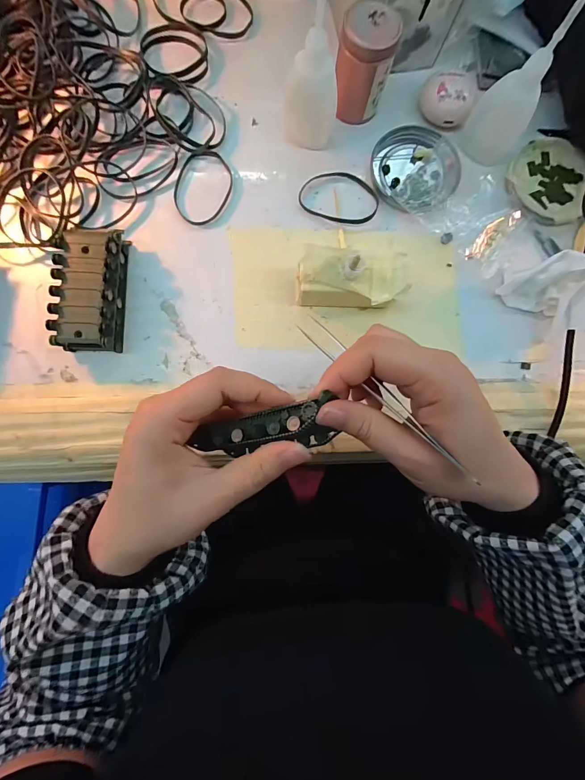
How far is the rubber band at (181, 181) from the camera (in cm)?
30.0
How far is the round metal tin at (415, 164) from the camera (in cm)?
30.8
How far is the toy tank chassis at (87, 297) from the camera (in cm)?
27.1
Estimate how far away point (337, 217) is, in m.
0.303
